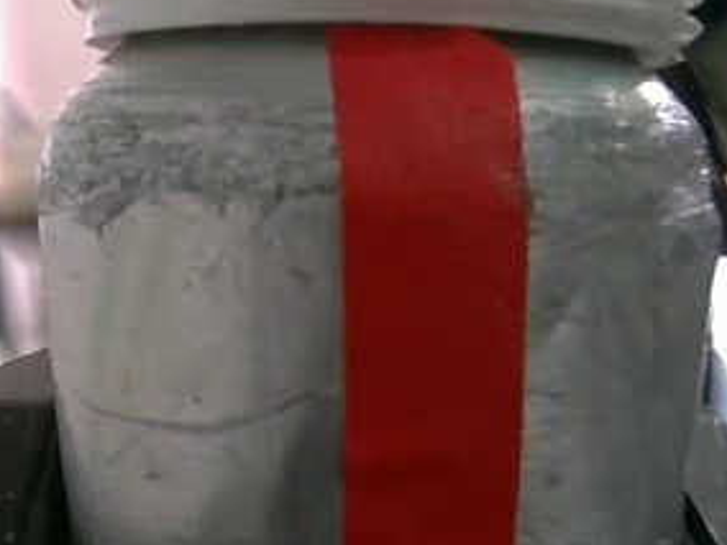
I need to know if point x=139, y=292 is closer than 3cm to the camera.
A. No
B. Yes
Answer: A.
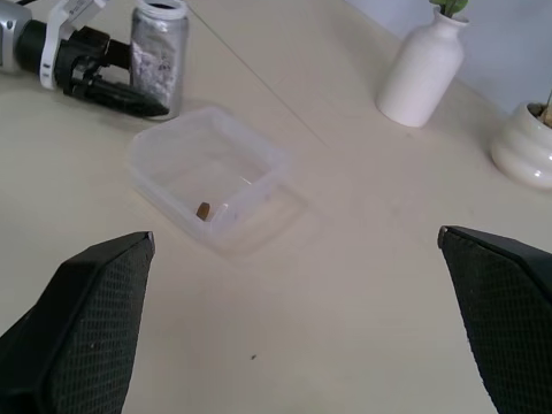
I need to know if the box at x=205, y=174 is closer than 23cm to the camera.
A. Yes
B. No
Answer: B.
